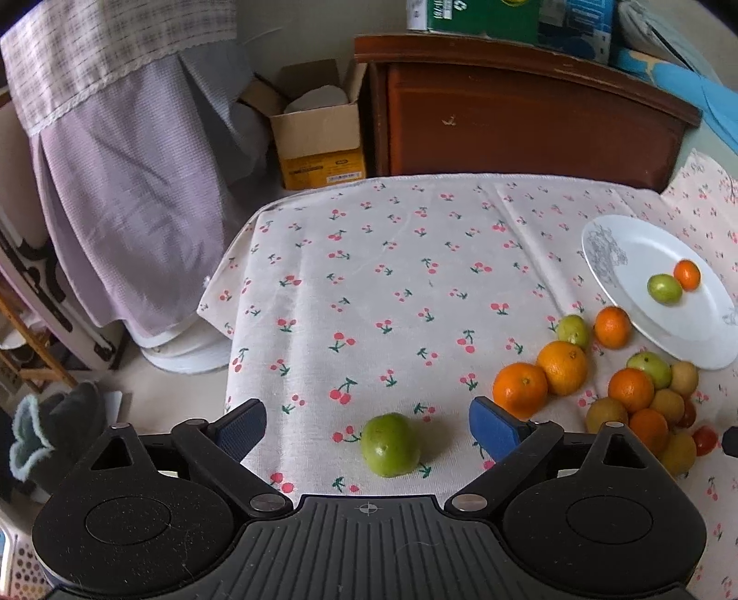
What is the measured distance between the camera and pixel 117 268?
0.392 metres

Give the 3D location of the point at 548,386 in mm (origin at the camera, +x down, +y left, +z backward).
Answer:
(39, -104, -179)

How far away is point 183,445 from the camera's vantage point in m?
0.078

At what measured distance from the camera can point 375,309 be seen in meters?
0.246

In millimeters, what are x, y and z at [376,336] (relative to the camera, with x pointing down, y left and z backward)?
(11, -4, -229)

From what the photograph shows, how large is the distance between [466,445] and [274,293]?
0.581 ft

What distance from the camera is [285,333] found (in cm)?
23.3

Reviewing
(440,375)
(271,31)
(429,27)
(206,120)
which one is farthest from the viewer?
(271,31)

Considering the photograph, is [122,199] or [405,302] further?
[122,199]

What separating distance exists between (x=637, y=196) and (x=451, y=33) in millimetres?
336

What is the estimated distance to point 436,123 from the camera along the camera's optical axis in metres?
0.325

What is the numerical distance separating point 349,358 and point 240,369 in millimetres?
73

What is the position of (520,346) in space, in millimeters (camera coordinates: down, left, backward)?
(18, -103, -219)

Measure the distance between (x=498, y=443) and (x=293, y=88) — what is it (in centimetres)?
76.9

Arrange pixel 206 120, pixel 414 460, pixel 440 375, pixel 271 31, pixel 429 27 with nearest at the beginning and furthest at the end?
pixel 414 460 → pixel 440 375 → pixel 429 27 → pixel 206 120 → pixel 271 31

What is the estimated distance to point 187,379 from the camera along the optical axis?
0.607 meters

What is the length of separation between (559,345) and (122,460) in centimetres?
22.0

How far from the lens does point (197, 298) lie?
1.602 ft

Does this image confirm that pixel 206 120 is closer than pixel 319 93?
Yes

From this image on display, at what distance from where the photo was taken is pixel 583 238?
0.889 ft

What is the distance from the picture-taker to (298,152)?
45.6 cm

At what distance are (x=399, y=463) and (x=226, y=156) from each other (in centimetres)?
44.1

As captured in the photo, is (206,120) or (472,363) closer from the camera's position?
(472,363)
